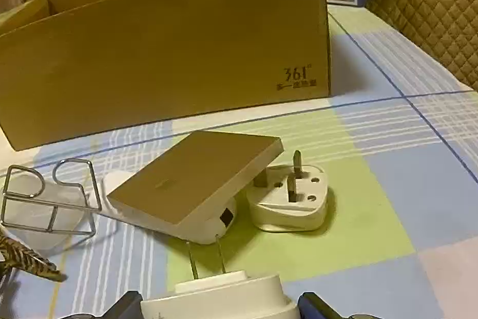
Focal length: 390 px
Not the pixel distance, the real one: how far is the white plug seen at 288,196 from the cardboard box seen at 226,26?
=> 15.9 cm
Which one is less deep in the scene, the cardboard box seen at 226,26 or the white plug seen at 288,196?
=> the white plug
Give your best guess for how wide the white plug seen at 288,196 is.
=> 5.0 cm
